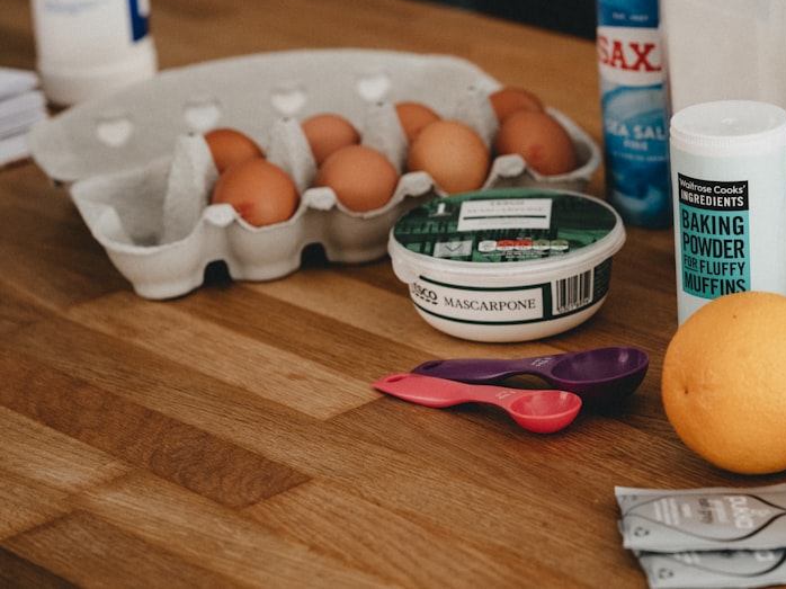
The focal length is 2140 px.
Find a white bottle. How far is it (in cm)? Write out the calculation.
Location: (732, 201)
Opposite edges: (730, 293), (734, 99)
Size in the image = sqrt((734 - 730)^2 + (293 - 99)^2) = 194 px
True size ≈ 8.9 cm
Distance from the camera = focal length * true size / size in the image = 2140 * 8.9 / 194 = 98.2 cm
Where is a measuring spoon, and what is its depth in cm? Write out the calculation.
Location: (557, 372)
Opposite edges: (413, 369), (643, 372)
Size in the image = sqrt((643 - 413)^2 + (372 - 369)^2) = 230 px
True size ≈ 10.7 cm
Distance from the camera = focal length * true size / size in the image = 2140 * 10.7 / 230 = 99.6 cm
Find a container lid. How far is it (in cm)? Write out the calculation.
Location: (505, 233)
Opposite edges: (390, 242), (622, 226)
Size in the image = sqrt((622 - 390)^2 + (242 - 226)^2) = 233 px
True size ≈ 11.6 cm
Distance from the camera = focal length * true size / size in the image = 2140 * 11.6 / 233 = 106.5 cm
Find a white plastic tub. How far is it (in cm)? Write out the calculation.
Location: (507, 260)
Opposite edges: (394, 267), (624, 242)
Size in the image = sqrt((624 - 394)^2 + (267 - 242)^2) = 231 px
True size ≈ 11.4 cm
Distance from the camera = focal length * true size / size in the image = 2140 * 11.4 / 231 = 105.6 cm
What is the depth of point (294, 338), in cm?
107.9
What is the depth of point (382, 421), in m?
0.996
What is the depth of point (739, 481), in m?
0.934
